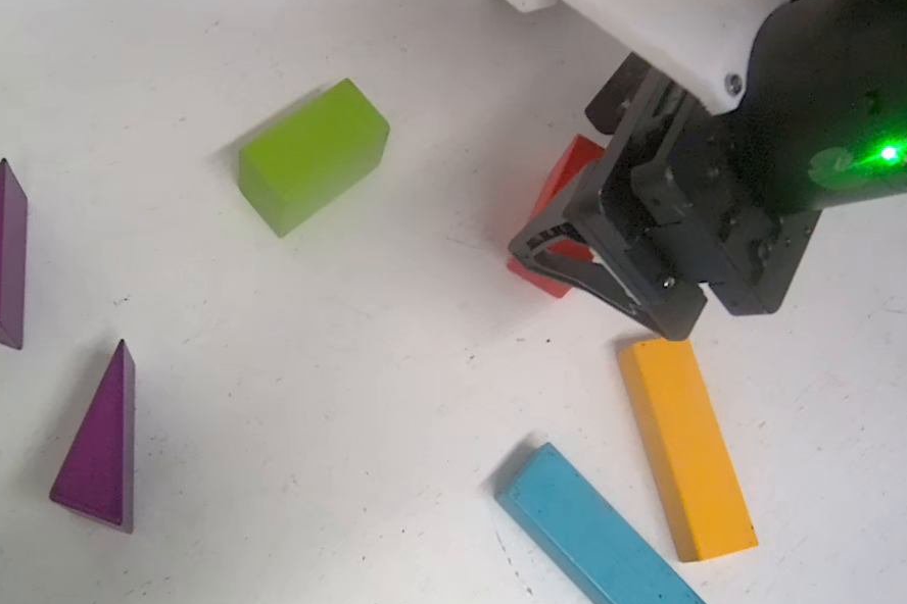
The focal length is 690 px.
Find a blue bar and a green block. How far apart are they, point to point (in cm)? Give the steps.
Blue bar: at (550, 499), depth ≈ 27.7 cm
Green block: at (318, 150), depth ≈ 28.6 cm
Gap across the image ≈ 16.4 cm
Depth gap = 28.6 - 27.7 = 0.9 cm
Straight-line distance = sqrt(gap across the image^2 + depth gap^2) = sqrt(16.4^2 + 0.9^2) = 16.4 cm
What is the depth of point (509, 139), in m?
0.340
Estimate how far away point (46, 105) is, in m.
0.304
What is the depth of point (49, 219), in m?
0.289
